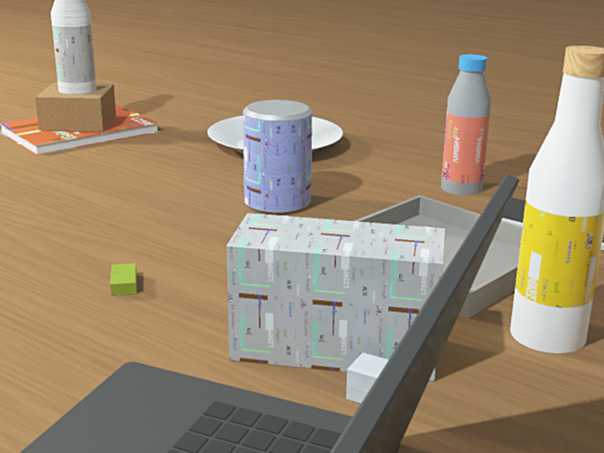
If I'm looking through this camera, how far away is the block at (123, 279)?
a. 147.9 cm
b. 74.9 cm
b. 74.9 cm
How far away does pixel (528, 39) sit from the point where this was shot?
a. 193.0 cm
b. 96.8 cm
a. 193.0 cm
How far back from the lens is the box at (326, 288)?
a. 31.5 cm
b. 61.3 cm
b. 61.3 cm
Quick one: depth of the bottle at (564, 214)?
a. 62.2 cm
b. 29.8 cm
a. 62.2 cm
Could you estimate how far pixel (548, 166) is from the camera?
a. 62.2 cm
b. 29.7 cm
a. 62.2 cm
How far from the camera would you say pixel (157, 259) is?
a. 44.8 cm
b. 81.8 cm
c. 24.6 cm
b. 81.8 cm
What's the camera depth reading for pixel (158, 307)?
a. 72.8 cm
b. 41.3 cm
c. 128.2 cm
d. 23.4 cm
a. 72.8 cm
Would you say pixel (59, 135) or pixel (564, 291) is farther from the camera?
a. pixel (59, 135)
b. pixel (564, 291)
a. pixel (59, 135)
